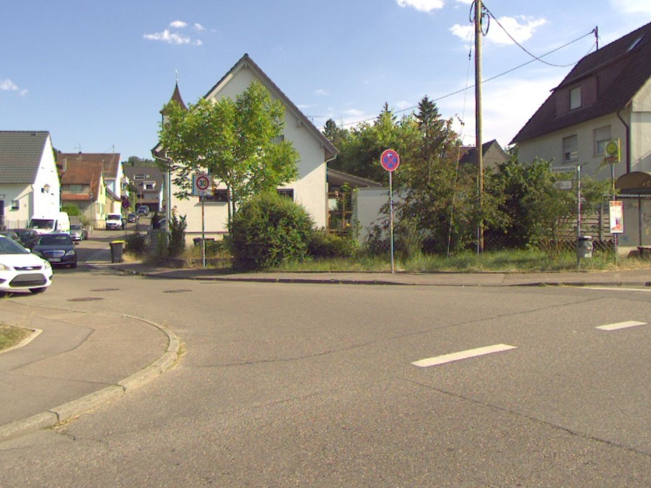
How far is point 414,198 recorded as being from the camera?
2014 centimetres

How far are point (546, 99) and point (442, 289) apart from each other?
30547 mm

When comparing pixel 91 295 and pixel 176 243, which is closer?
pixel 91 295

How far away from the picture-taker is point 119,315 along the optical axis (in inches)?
343

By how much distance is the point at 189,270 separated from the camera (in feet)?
63.9

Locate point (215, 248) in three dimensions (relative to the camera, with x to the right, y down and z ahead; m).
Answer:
(-4.58, 0.19, 23.53)

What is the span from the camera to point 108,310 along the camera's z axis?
9.31m

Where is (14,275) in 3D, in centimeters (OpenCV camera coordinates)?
(-721, 71, 1273)

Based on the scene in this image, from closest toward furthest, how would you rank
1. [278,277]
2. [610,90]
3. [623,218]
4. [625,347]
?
1. [625,347]
2. [278,277]
3. [623,218]
4. [610,90]

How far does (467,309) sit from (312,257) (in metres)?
13.3

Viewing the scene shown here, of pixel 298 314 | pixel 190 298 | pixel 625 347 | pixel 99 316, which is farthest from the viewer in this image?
pixel 190 298

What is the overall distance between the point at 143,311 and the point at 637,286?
10.2 m

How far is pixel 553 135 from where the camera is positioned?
35297 millimetres

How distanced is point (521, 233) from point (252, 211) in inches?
413

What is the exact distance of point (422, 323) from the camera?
28.2ft

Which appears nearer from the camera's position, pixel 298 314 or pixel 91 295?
pixel 298 314

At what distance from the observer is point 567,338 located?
25.3 feet

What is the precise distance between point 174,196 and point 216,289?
1786 centimetres

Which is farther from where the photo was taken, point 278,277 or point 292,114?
point 292,114

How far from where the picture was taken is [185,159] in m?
24.5

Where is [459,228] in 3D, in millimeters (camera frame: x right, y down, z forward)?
(4542, -526, 20255)

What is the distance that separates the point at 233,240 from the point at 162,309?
9.63 m

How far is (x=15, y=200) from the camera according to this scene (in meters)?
47.2
